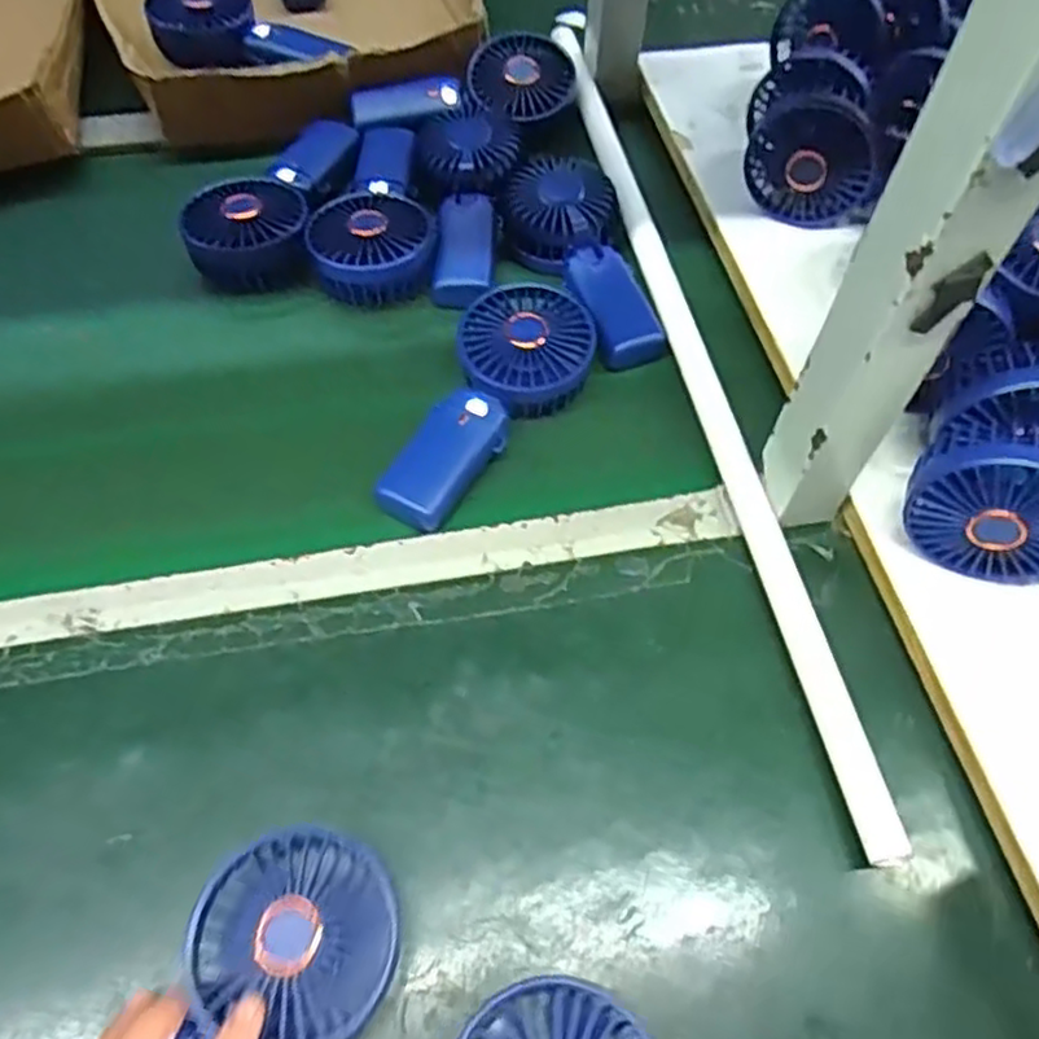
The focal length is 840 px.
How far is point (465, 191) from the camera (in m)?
0.61
